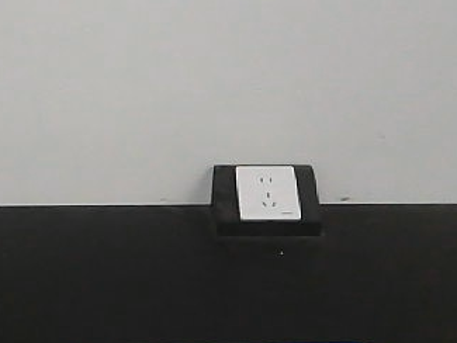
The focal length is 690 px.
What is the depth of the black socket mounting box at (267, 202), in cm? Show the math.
Opposite edges: (267, 165), (267, 238)
Physical size: about 11.0 cm
Size in the image = 238 - 165 = 73 px
Distance from the camera = focal length * physical size / size in the image = 690 * 11.0 / 73 = 104.0 cm
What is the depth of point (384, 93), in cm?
98.5
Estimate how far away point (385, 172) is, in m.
1.040
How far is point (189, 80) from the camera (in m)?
0.972
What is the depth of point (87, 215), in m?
1.048
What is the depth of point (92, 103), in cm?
98.4
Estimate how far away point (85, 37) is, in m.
0.944
